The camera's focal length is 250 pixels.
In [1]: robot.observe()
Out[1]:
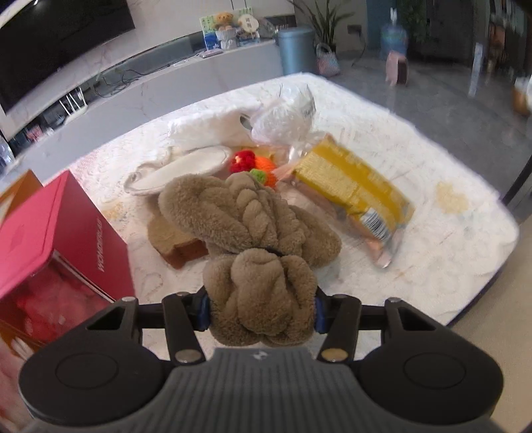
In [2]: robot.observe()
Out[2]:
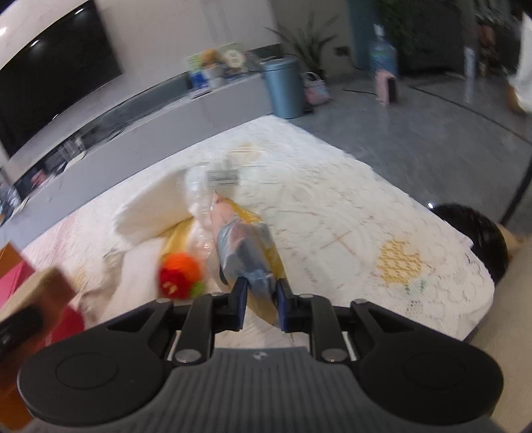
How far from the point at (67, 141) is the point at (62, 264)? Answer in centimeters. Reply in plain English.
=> ~165.0 centimetres
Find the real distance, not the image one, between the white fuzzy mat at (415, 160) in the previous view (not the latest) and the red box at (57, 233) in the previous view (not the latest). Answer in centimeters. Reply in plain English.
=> approx 38.7 centimetres
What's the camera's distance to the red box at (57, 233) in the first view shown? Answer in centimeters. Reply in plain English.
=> That's 12.6 centimetres.
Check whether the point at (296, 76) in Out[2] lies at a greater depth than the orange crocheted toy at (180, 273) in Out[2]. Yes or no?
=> yes
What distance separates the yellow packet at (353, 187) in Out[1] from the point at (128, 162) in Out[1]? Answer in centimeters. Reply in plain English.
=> ~37.8 centimetres
